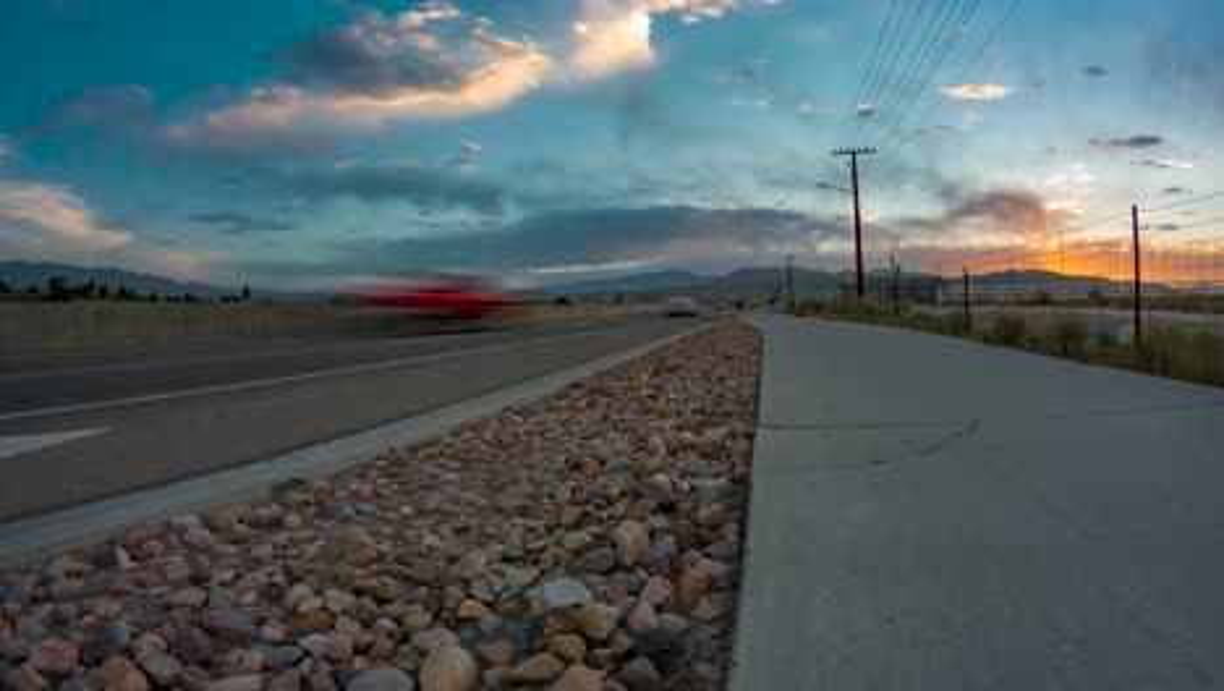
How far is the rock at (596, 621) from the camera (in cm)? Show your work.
Edges: (573, 619), (618, 619)
Real size ≈ 16.0 cm
Size in pixels = 618 − 573 = 45 px
Focal length ≈ 820 px
Distance = focal length × real size / size in pixels = 820 × 16.0 / 45 = 291.6 cm
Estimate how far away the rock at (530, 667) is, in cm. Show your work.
Edges: (503, 678), (564, 663)
Real size ≈ 19.6 cm
Size in pixels = √((564 − 503)² + (678 − 663)²) = 63 px
Distance = focal length × real size / size in pixels = 820 × 19.6 / 63 = 255.1 cm
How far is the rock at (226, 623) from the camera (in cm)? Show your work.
Edges: (201, 617), (259, 627)
Real size ≈ 21.0 cm
Size in pixels = √((259 − 201)² + (627 − 617)²) = 59 px
Distance = focal length × real size / size in pixels = 820 × 21.0 / 59 = 291.9 cm
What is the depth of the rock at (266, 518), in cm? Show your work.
Edges: (244, 520), (284, 514)
Real size ≈ 20.6 cm
Size in pixels = √((284 − 244)² + (520 − 514)²) = 40 px
Distance = focal length × real size / size in pixels = 820 × 20.6 / 40 = 422.3 cm
